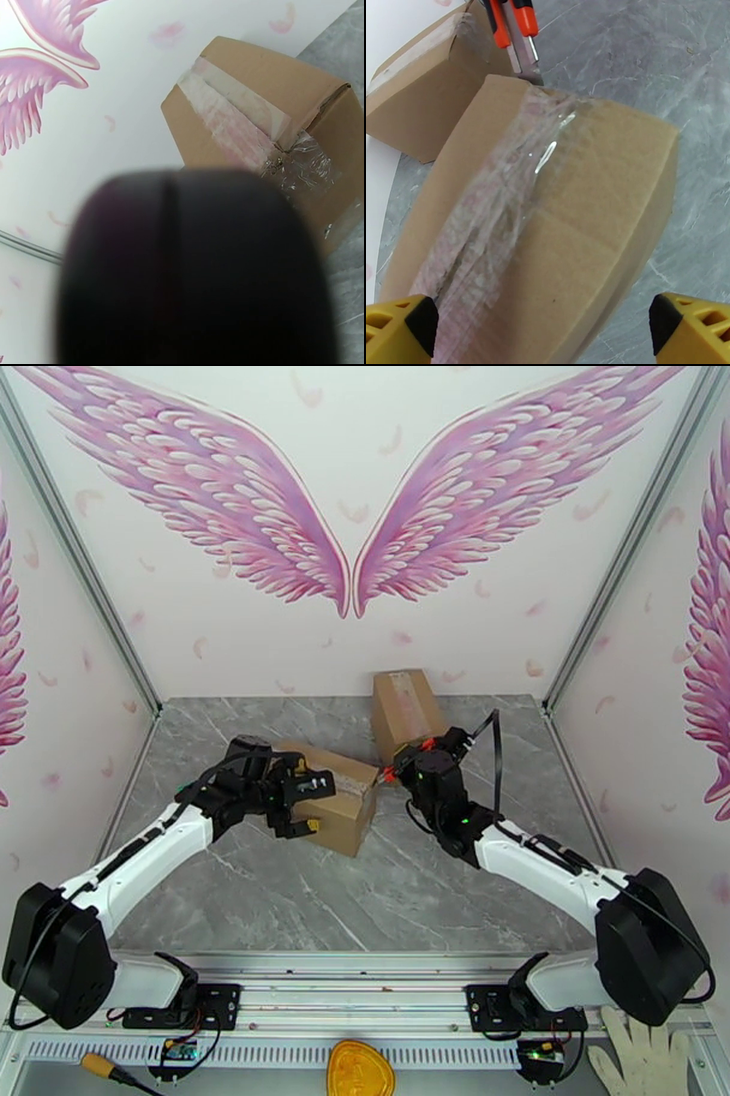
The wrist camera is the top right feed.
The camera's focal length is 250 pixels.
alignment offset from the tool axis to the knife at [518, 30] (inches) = 0.7 left, 4.3 up
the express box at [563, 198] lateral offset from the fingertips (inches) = 0.2 right
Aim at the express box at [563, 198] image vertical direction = up
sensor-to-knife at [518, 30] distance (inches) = 5.2
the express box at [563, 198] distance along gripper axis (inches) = 1.5
